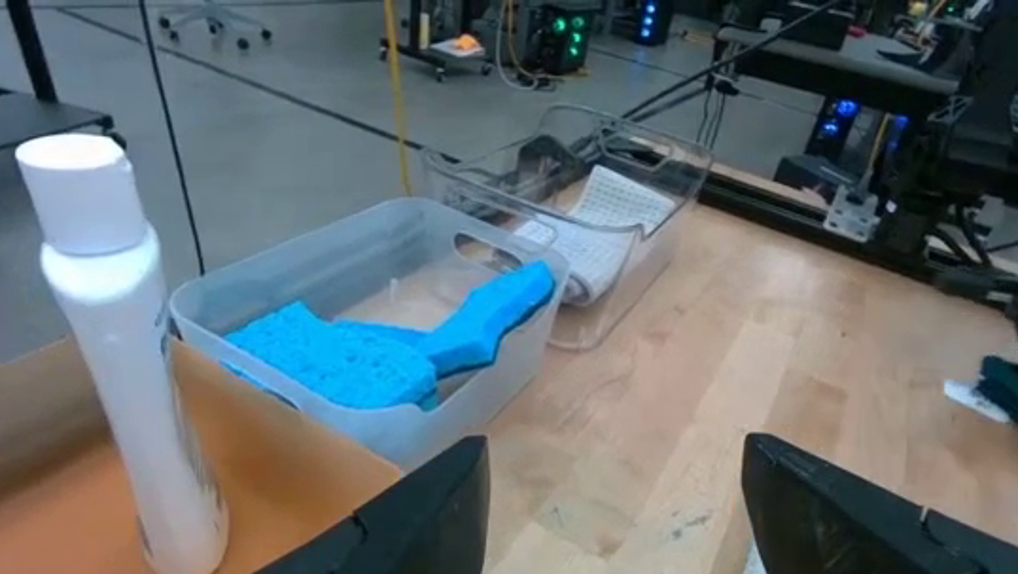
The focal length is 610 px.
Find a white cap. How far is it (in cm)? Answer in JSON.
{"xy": [78, 171], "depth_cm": 16.9}
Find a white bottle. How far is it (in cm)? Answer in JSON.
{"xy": [103, 271], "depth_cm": 18.2}
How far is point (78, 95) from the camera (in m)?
2.953
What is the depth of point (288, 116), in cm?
326.1
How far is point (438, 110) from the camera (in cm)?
373.9
